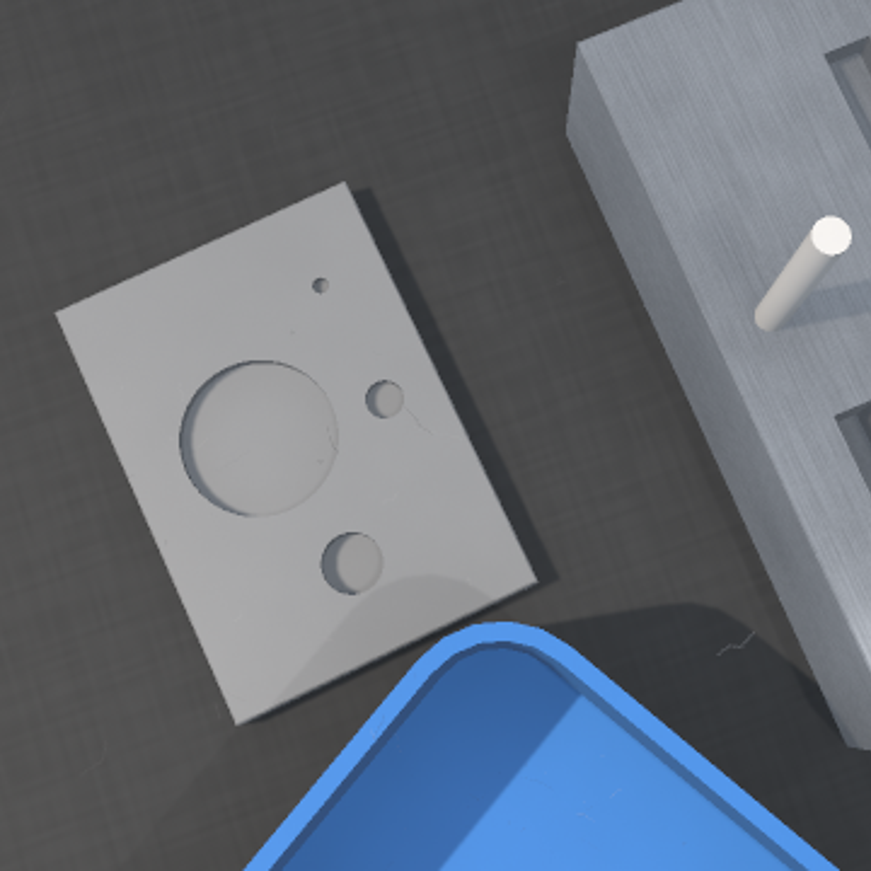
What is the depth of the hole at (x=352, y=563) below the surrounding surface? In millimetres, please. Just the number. 6
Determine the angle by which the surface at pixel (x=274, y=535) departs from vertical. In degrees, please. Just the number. 90
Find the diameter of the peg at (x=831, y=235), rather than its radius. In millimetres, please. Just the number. 8
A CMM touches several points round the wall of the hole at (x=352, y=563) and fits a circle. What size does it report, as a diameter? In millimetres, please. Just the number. 16
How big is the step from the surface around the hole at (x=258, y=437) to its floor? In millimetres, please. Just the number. 4
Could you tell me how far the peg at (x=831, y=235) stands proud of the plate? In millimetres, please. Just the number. 62
